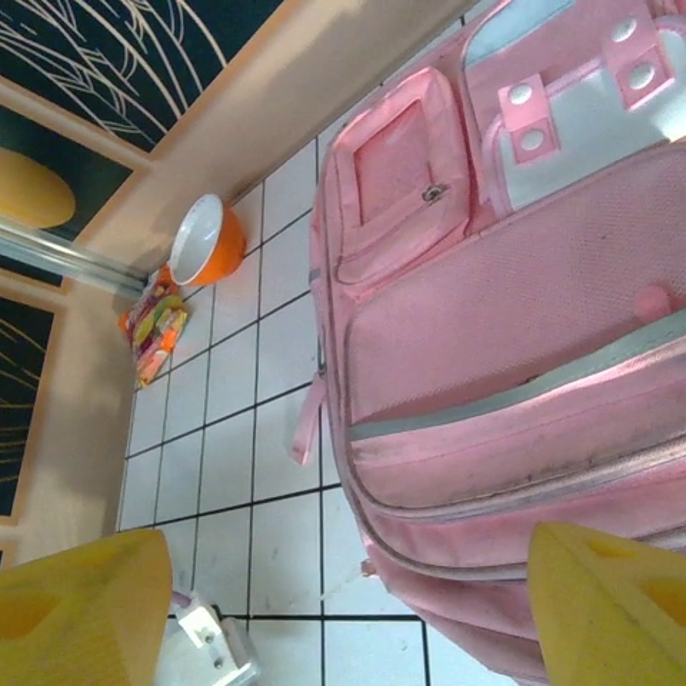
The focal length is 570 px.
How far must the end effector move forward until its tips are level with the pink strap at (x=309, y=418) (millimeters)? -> 365 mm or so.
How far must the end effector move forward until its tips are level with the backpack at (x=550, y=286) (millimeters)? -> 203 mm or so.
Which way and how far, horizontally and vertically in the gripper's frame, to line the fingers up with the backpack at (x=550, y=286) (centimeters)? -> In the tool frame, pointing the fingers straight at the backpack at (x=550, y=286) calls for a shift of 10.8 cm to the right and 2.7 cm down.
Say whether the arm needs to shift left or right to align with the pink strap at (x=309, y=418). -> Left, judging by the image.
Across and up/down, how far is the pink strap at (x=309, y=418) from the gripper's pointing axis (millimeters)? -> The gripper should go 25 mm to the left and 213 mm down.
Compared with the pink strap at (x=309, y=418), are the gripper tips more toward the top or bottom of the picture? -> The gripper tips are nearer the bottom of the picture than the pink strap at (x=309, y=418).
